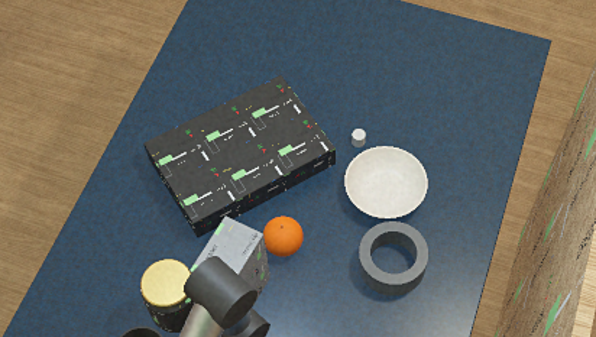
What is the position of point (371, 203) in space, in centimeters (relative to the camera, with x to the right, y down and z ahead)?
(12.5, 6.0, 148.4)

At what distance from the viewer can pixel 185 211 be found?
1431 mm

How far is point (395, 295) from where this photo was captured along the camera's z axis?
4.593 feet

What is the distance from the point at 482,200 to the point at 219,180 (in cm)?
45.1

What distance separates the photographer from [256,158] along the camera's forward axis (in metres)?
1.48

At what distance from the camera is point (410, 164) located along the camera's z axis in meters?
1.50

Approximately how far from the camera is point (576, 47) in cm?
265.0

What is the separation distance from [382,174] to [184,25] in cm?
50.1

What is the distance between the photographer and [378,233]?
140.6cm

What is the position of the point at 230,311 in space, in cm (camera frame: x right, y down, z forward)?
(-7.9, 16.9, 102.7)

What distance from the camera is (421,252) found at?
1386 mm

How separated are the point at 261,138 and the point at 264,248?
0.820ft

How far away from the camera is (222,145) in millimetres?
1493

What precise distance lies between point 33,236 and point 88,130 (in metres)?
0.35
